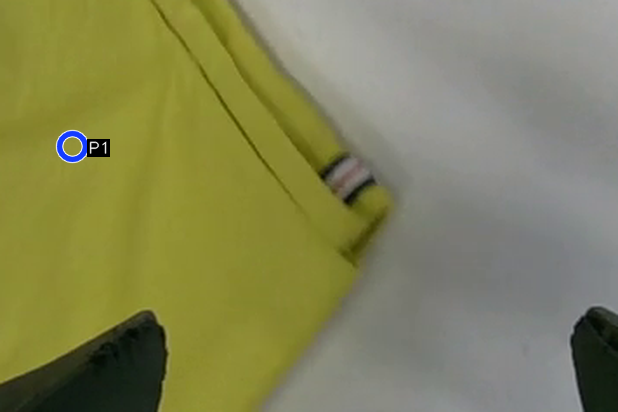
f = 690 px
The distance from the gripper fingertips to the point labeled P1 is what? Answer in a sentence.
Distance from the claw tips to the point labeled P1 is estimated at 0.268 meters.
